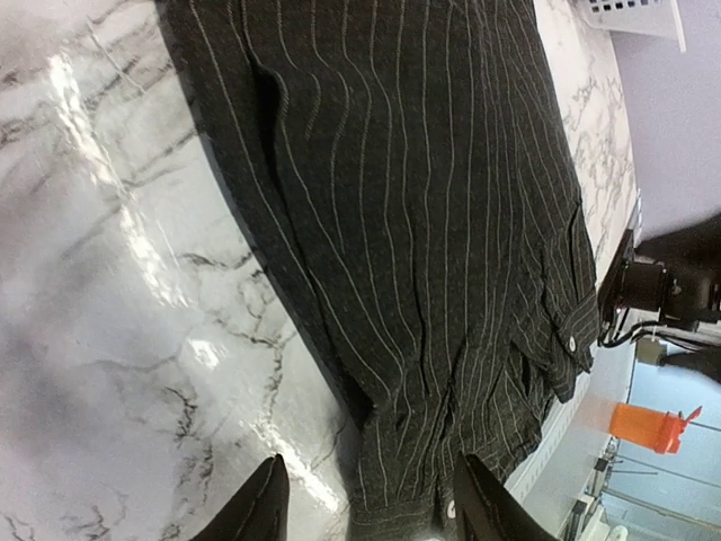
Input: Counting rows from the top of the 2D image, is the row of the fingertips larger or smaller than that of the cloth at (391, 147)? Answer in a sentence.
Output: The row number is larger for the fingertips.
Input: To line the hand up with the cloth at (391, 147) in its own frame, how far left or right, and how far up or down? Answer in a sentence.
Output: Shift 7 millimeters right and 75 millimeters up.
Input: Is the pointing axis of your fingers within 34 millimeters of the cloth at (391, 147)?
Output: No
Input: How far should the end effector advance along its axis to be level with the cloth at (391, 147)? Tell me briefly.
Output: 77 millimeters.
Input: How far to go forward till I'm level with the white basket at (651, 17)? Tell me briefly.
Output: 244 millimeters.
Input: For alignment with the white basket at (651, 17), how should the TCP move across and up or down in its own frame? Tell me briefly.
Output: 261 millimeters right and 213 millimeters up, roughly.
